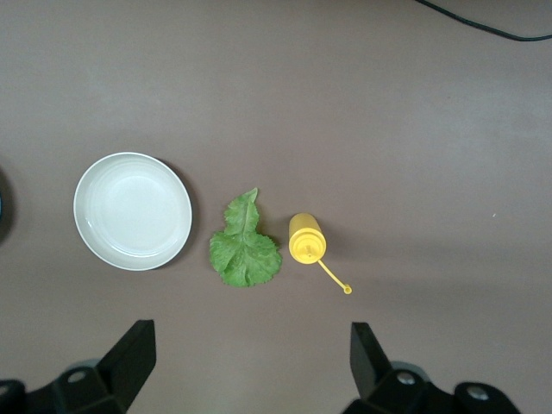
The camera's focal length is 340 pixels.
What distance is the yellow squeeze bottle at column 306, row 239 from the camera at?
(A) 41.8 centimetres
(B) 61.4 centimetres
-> A
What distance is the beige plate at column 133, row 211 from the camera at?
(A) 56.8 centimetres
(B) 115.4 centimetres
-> A
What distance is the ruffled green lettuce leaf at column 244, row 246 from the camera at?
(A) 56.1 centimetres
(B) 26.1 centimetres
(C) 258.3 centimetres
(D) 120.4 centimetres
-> A
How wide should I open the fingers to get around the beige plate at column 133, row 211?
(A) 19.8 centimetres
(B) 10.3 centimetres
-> A
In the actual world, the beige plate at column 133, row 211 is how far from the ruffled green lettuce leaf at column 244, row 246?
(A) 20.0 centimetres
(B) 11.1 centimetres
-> A
